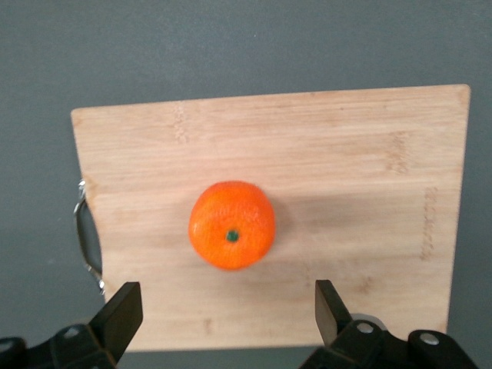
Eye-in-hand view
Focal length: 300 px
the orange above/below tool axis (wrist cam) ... 29 mm up
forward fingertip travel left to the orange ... 53 mm
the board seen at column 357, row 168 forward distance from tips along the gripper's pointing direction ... 98 mm
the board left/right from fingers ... 104 mm to the right
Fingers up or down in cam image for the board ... up
